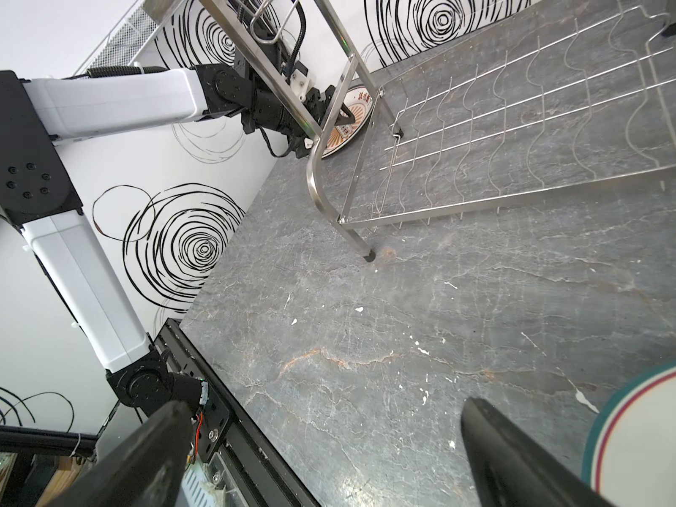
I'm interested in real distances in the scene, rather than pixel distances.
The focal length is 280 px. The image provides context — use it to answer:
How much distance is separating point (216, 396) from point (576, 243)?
49.5 centimetres

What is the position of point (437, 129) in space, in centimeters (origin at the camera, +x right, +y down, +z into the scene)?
(15.5, -18.3, 45.2)

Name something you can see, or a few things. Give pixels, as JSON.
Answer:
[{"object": "teal-and-red rimmed plate", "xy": [674, 421]}]

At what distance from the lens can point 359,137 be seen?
582mm

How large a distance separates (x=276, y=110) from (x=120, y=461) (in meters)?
0.484

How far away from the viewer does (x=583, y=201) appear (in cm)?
28.3

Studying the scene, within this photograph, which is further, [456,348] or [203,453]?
[203,453]

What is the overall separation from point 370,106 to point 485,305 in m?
0.457

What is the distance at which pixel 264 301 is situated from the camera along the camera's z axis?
19.88 inches

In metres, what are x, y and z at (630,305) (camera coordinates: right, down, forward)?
(0.224, 0.037, 0.228)

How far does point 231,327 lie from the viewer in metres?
0.527

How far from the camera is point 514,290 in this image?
279mm

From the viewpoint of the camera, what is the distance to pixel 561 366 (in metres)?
0.233

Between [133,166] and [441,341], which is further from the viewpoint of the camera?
[133,166]

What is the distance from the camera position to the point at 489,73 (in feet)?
1.448

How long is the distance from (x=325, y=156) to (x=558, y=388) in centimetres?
52.7

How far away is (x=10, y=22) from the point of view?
0.466 m

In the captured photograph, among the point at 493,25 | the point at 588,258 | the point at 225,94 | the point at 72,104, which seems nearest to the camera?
the point at 588,258
